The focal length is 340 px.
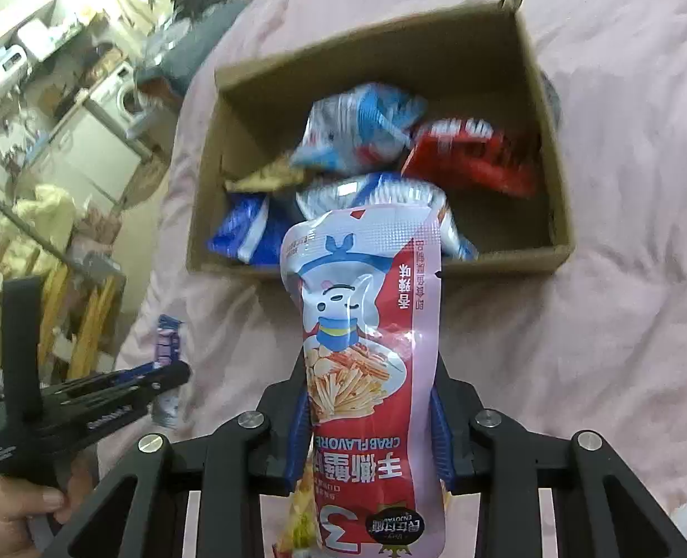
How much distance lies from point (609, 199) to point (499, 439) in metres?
0.244

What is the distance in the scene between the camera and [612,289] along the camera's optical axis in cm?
18.4

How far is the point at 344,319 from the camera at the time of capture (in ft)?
0.316

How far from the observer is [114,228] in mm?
1975

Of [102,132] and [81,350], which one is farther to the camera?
[102,132]

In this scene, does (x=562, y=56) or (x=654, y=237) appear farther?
(x=562, y=56)

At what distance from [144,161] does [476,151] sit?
2.895 meters

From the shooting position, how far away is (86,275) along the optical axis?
1267mm

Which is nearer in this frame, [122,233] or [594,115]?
[594,115]

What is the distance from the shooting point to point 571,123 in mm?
251

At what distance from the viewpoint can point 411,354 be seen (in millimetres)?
93

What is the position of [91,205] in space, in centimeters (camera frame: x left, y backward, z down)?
(175.9, -186.9, -48.4)

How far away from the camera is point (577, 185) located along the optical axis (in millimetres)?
227

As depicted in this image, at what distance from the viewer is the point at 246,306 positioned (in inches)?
13.00

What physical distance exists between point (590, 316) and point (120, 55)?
3.371 metres

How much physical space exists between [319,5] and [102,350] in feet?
5.218

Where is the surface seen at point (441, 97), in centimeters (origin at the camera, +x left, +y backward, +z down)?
(-9.0, -28.1, -17.0)

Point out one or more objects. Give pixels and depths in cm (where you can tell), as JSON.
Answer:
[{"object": "red crab-stick pouch", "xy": [369, 388], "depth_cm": 9.1}, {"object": "cardboard box", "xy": [546, 122], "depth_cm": 15.9}, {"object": "pink bedding", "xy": [662, 176]}]
